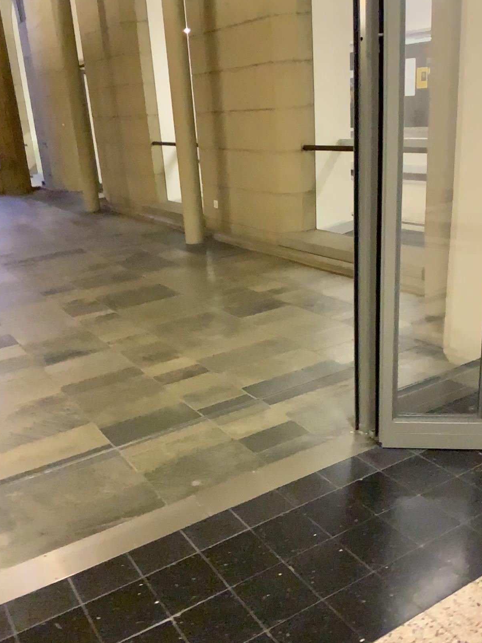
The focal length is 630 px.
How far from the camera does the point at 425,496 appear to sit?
2291mm

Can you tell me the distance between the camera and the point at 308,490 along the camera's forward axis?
7.82 feet

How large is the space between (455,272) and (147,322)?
2.12 meters

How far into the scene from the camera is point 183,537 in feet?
7.07

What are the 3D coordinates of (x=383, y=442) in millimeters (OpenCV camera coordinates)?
(597, 507, 2648)

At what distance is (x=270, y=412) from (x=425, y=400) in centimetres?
71

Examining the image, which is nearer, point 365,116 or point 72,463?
point 365,116

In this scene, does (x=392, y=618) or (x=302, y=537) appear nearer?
(x=392, y=618)

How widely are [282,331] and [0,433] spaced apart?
1.83 m

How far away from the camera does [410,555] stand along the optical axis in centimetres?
200

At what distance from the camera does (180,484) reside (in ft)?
8.12

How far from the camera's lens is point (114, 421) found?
3029mm

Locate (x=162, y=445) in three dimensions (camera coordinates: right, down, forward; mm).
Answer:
(-348, 547, 2774)

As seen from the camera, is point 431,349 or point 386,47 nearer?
point 386,47

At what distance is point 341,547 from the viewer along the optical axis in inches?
81.3

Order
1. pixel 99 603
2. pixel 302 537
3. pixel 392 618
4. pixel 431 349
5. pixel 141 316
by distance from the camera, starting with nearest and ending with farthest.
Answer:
pixel 392 618 → pixel 99 603 → pixel 302 537 → pixel 431 349 → pixel 141 316

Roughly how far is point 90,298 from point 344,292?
1982mm

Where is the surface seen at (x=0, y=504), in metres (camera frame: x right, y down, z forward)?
(-0.93, 0.71, 2.41)

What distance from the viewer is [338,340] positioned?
3.83 m

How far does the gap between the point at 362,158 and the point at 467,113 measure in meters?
0.39

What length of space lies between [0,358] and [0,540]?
194 cm

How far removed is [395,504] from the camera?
2.25 metres

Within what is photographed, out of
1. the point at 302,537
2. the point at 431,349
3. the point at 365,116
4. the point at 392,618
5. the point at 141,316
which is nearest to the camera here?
the point at 392,618
